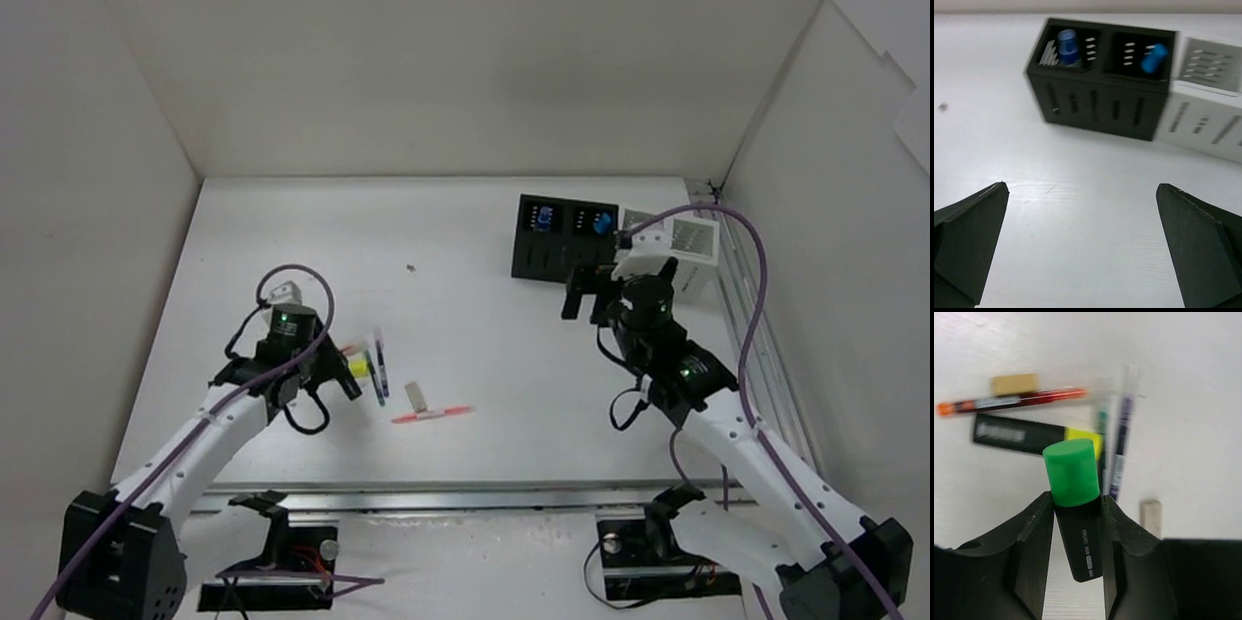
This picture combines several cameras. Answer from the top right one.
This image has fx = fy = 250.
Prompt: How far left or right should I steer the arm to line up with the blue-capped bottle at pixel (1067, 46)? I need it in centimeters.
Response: Left by 1.9 cm

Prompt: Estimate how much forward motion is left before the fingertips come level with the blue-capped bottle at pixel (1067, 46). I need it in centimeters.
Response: 23.3 cm

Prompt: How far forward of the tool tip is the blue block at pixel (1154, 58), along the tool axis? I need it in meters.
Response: 0.240 m

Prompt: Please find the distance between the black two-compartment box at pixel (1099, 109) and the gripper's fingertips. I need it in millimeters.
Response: 233 mm

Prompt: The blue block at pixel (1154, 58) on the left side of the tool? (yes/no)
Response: No

